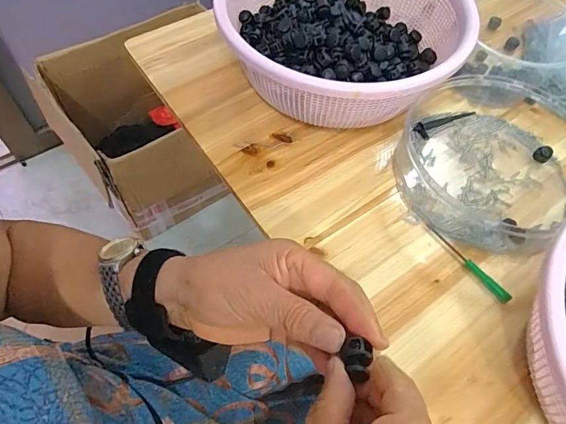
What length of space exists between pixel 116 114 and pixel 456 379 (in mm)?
1263

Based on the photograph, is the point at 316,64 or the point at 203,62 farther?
the point at 203,62

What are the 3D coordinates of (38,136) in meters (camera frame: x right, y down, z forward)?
(-0.808, -0.250, 1.371)

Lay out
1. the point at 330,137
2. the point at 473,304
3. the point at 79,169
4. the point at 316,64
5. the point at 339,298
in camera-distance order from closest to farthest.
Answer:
the point at 339,298 → the point at 473,304 → the point at 316,64 → the point at 330,137 → the point at 79,169

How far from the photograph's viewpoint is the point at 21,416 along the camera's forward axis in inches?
8.72

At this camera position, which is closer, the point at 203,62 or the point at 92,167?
the point at 203,62

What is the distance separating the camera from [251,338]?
286 millimetres

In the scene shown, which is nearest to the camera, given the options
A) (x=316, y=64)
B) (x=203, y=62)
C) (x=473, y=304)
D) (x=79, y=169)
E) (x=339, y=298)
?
(x=339, y=298)

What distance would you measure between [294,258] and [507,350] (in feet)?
0.761

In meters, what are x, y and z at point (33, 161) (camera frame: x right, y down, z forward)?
(-0.835, -0.168, 1.387)

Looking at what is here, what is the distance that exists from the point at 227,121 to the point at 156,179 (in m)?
0.604

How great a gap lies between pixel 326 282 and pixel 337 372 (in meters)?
0.051

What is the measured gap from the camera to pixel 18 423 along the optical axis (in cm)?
21.8

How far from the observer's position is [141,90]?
129.3 centimetres

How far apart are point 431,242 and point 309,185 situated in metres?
0.137

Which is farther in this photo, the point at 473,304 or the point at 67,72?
the point at 67,72

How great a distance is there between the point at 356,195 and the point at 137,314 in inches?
9.91

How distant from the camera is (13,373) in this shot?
231 mm

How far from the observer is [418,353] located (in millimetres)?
357

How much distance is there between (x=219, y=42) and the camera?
56.8 cm

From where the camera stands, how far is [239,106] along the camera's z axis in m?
0.503

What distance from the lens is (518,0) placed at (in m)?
0.626

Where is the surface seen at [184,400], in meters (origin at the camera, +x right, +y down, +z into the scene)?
(-0.119, 0.229, 0.506)
